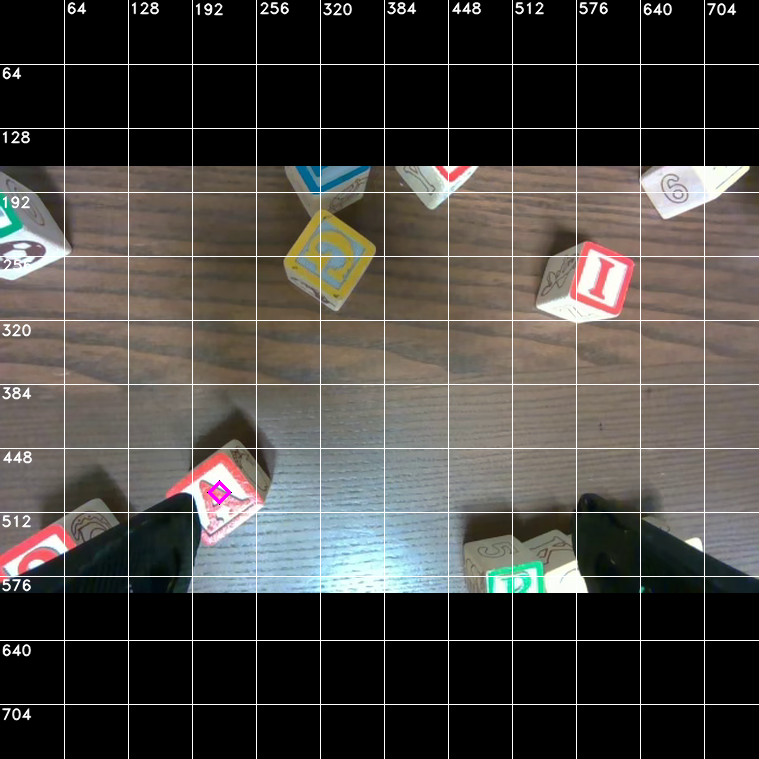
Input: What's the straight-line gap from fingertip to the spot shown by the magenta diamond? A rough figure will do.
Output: approx. 9 cm
